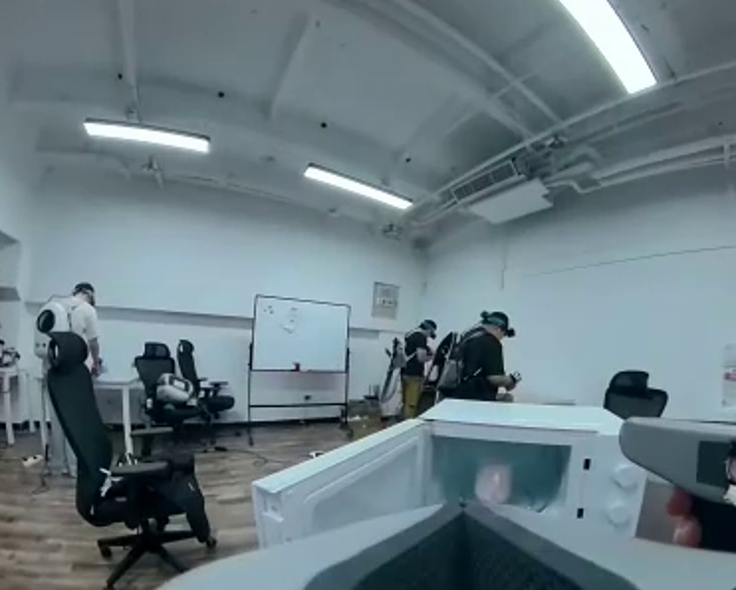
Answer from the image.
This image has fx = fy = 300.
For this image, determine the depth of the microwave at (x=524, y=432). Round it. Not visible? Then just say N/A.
0.4 metres
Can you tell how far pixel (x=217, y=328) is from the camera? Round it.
3.9 metres
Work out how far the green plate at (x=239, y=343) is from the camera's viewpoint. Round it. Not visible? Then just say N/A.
N/A
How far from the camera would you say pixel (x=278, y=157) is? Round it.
3.7 metres
